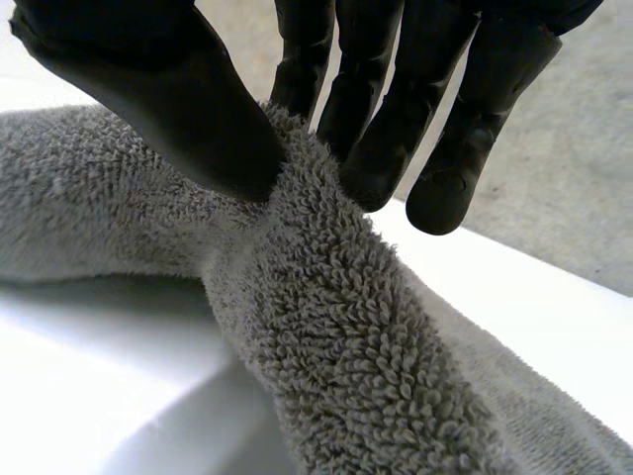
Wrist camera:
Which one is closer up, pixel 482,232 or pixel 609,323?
Pixel 609,323 is in front.
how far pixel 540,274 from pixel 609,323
About 10.4 cm apart.
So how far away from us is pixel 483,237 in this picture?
Around 64.9 cm.
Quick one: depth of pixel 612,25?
I'd say 53.3 cm.
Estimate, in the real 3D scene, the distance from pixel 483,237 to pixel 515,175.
Roughly 11.0 cm in a straight line.
